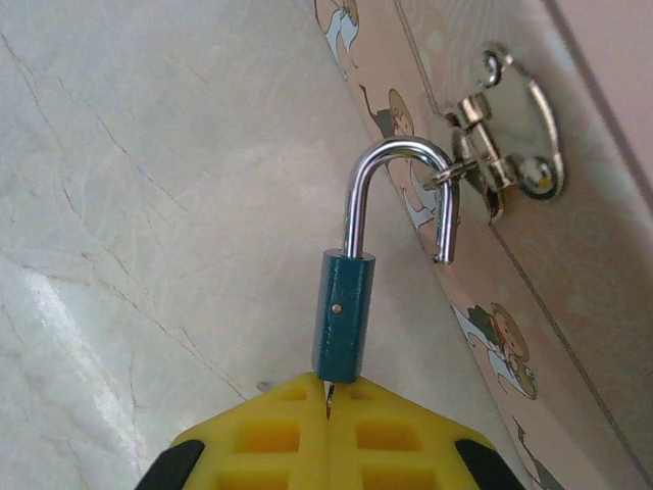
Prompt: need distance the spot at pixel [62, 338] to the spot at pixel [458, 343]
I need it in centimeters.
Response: 12.3 centimeters

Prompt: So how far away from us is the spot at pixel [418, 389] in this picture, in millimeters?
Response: 124 millimeters

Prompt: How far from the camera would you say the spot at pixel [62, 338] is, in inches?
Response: 4.8 inches

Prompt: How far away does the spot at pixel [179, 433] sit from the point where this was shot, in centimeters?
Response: 12.1 centimeters

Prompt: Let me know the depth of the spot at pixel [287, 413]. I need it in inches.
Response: 2.9 inches

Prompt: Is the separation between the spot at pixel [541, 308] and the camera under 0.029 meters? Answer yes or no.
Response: No

